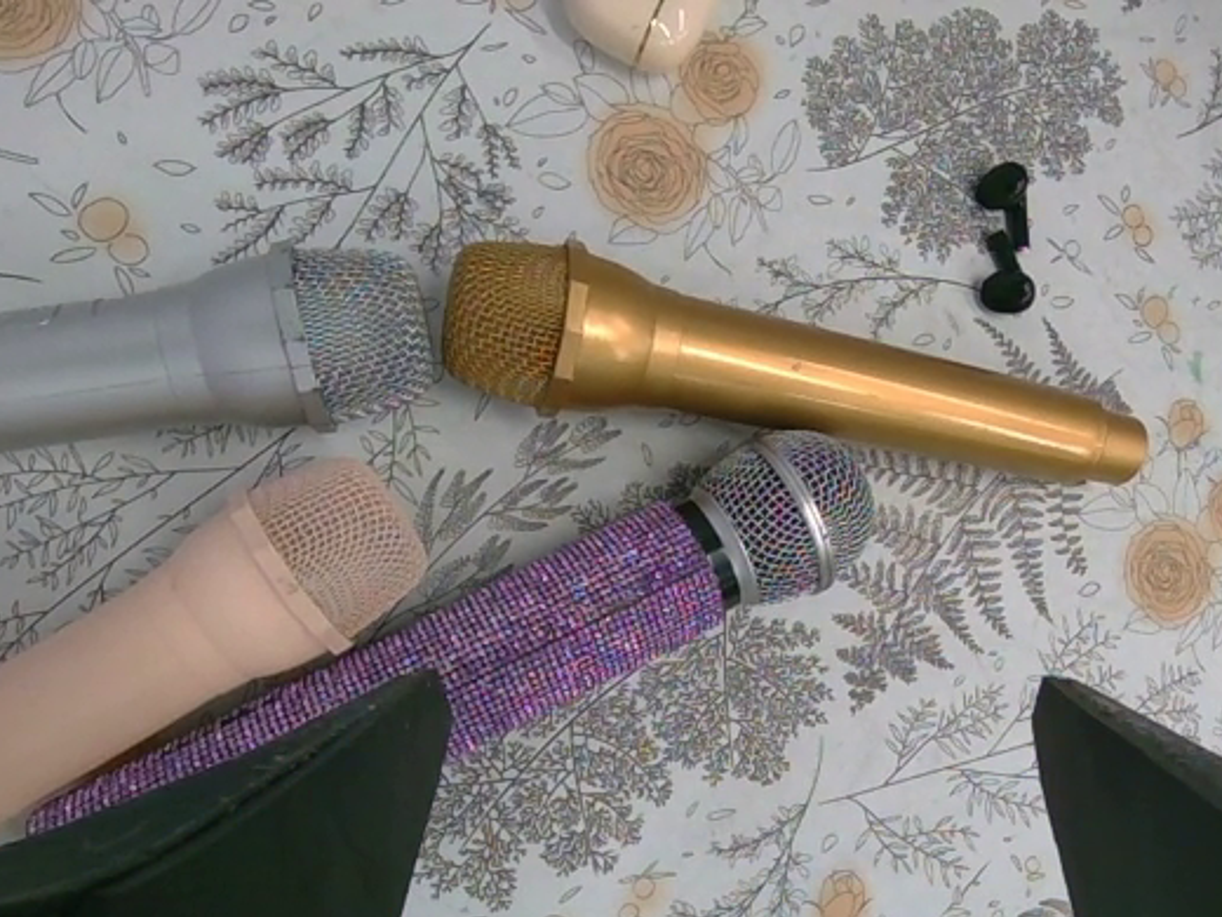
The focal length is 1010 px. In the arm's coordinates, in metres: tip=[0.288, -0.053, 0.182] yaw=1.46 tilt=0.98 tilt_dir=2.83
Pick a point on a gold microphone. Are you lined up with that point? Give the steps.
Gold microphone: pixel (567, 335)
Where the gripper would land if it went straight down: (599, 680)
Offset right in the picture ≈ -0.012 m
Offset up in the picture ≈ 0.092 m
Picture right, in the arm's axes = (cos(yaw), sin(yaw)) = (cos(1.46), sin(1.46)) = (0.111, 0.994)
Picture up, in the arm's axes = (-sin(yaw), cos(yaw)) = (-0.994, 0.111)
Move = offset right * picture right + offset up * picture up = -0.012 * (0.111, 0.994) + 0.092 * (-0.994, 0.111) = (-0.093, -0.002) m
New position = tip + move = (0.288, -0.053) + (-0.093, -0.002) = (0.195, -0.055) m
Length of the move = sqrt((-0.093)^2 + (-0.002)^2) = 0.093 m
Lined up (within 0.02 m)? 0.093 >= 0.02, so no
